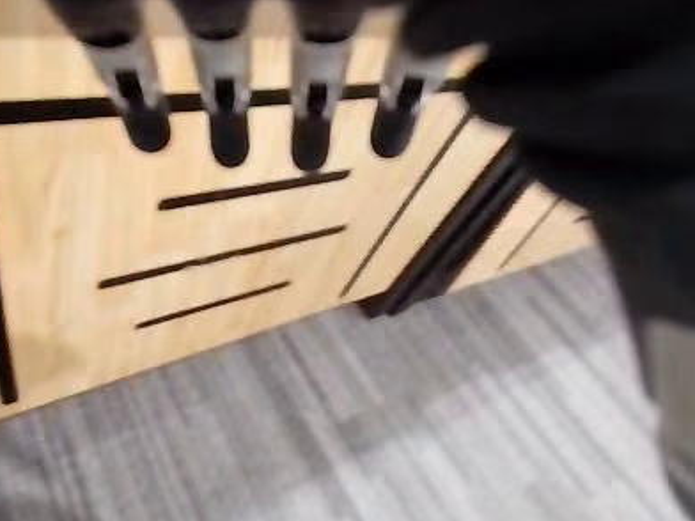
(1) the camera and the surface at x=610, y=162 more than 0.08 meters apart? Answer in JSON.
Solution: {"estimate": false}
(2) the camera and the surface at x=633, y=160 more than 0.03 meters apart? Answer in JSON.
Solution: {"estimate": true}
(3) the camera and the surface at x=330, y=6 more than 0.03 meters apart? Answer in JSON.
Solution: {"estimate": true}
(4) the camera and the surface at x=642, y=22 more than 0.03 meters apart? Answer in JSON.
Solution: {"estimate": true}
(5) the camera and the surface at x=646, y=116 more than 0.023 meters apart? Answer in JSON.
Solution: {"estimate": true}
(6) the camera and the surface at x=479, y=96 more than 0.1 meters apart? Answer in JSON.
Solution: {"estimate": false}
